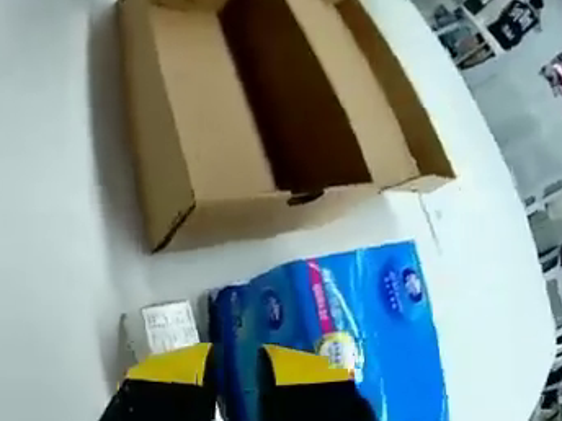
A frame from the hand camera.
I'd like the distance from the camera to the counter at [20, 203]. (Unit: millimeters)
I'd estimate 192mm.
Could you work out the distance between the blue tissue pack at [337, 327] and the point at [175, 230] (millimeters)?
Somewhere around 108mm.
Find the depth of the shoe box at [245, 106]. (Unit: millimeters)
341mm or so.
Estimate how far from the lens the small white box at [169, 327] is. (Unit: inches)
It's roughly 6.7in from the lens.
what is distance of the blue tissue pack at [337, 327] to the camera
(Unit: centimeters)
Maybe 15.4cm.
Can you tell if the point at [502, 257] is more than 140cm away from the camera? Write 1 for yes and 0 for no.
0
